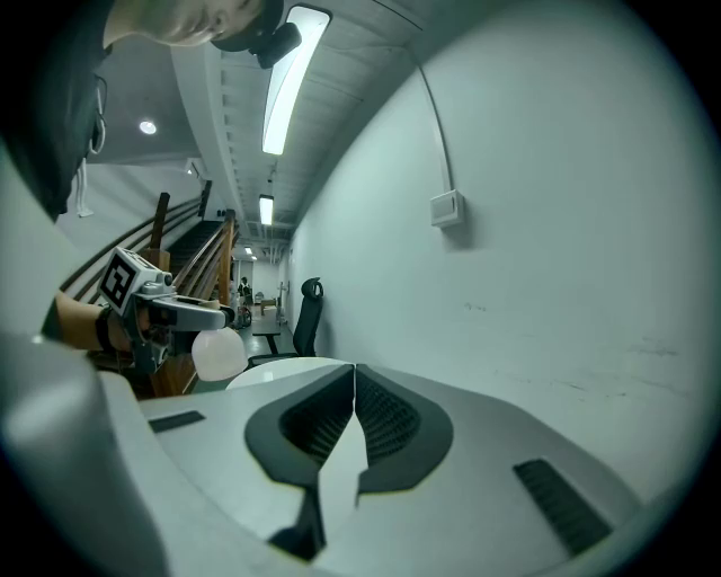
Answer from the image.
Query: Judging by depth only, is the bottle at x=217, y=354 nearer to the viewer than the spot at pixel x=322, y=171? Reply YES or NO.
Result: YES.
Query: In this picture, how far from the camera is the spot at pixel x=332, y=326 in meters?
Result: 1.24
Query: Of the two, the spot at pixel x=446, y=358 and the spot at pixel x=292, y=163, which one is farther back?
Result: spot at pixel x=292, y=163
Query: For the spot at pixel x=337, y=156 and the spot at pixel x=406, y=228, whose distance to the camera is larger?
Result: spot at pixel x=337, y=156
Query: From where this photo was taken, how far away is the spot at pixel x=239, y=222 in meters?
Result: 3.14
